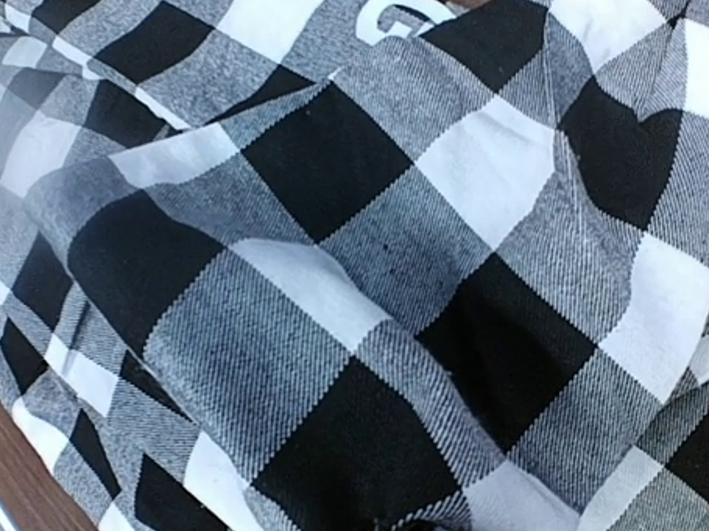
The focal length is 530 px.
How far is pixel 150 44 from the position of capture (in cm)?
19.3

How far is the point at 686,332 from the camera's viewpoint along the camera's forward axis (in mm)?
115

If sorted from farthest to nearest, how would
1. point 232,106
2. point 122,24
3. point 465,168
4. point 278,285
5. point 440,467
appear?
point 122,24, point 232,106, point 465,168, point 278,285, point 440,467

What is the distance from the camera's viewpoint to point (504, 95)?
148 mm

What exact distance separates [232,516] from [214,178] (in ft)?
0.372

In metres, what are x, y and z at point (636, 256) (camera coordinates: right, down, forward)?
(0.072, -0.002, 0.123)

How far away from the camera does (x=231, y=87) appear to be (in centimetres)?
17.8

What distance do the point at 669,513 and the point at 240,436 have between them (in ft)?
0.403

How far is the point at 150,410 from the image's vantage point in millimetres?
178

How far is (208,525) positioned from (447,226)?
0.134 metres

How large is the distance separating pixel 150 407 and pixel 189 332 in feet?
0.278

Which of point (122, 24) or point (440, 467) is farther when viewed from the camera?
point (122, 24)

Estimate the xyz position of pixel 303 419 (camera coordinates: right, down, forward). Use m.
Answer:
(-0.010, 0.031, 0.103)

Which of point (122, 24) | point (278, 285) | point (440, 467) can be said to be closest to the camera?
point (440, 467)

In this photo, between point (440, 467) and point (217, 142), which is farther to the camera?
point (217, 142)

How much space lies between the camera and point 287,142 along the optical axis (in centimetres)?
15.8

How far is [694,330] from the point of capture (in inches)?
4.49

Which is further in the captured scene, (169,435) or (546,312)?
(169,435)

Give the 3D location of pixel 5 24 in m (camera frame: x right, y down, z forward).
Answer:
(-0.210, -0.143, 0.246)

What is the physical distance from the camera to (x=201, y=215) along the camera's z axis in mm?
145

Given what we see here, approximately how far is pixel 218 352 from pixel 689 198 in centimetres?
12.2

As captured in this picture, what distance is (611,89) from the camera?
13.7 cm

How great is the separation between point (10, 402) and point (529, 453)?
22.5 centimetres
